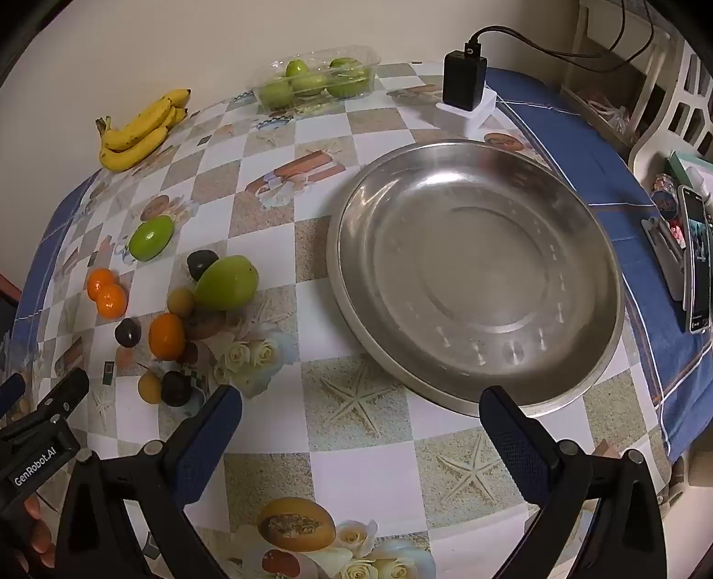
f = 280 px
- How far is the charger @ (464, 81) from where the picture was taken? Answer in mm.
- 220 mm
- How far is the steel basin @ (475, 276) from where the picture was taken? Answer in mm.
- 196 mm
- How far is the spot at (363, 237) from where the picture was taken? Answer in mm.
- 211 mm
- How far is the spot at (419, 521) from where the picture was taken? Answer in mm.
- 123 mm
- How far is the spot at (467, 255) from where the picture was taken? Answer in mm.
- 204 mm
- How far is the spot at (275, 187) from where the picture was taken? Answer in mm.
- 259 mm
